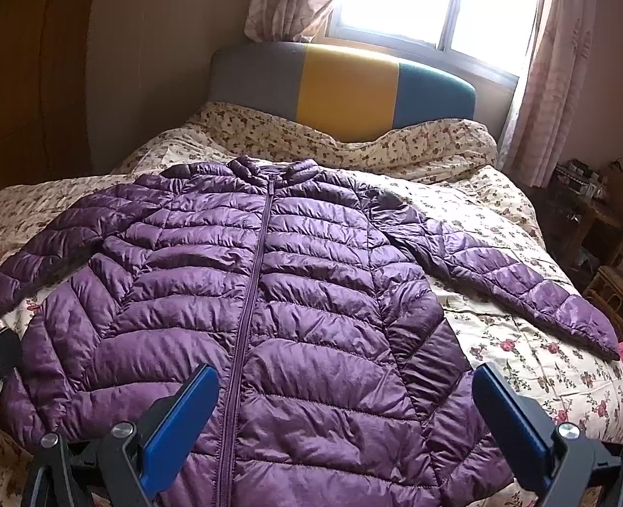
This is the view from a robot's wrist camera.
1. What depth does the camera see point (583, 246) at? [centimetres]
118.3 cm
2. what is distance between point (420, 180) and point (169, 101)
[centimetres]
131.9 cm
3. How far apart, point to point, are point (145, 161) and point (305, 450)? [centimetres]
82.6 cm
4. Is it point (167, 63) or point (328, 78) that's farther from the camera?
point (167, 63)
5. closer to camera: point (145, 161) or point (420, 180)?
point (145, 161)
